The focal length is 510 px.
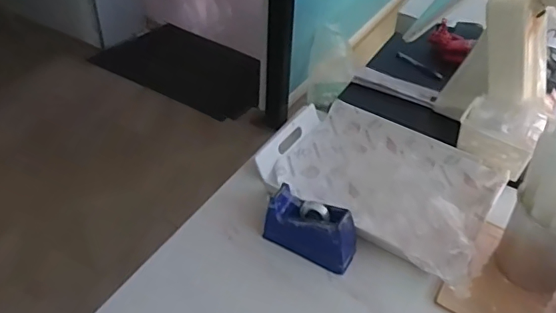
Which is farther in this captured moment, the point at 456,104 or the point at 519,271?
the point at 456,104

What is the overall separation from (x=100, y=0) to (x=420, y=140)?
186.3 centimetres

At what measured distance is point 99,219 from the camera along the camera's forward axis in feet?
7.339

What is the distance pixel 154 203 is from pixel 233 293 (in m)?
1.666

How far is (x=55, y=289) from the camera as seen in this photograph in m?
2.159

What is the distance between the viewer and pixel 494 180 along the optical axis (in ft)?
2.844

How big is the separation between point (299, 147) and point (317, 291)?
0.941 feet

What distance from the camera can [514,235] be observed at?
0.737 metres

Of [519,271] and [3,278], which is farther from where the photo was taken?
[3,278]

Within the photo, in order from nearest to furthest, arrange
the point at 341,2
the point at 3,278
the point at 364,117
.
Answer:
the point at 364,117 < the point at 3,278 < the point at 341,2

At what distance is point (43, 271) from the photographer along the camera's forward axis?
2.134 metres

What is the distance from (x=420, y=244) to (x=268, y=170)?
0.946 feet

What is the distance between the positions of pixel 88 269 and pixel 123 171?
0.427 m

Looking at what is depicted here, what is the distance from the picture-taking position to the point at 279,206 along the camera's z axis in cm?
75.6

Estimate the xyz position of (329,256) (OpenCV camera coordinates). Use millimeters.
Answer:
(76, 145, 740)

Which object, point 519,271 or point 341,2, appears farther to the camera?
point 341,2

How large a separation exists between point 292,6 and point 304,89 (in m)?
0.550

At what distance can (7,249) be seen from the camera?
207.6cm

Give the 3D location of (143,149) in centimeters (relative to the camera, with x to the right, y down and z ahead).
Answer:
(-58.9, -3.2, 229.9)

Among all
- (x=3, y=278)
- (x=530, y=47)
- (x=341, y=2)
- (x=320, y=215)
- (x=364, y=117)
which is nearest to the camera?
(x=320, y=215)

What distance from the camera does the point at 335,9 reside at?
231.1 centimetres

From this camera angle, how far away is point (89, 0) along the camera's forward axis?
2281mm

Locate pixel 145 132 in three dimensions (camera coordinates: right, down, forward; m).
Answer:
(-0.580, -0.108, 2.292)
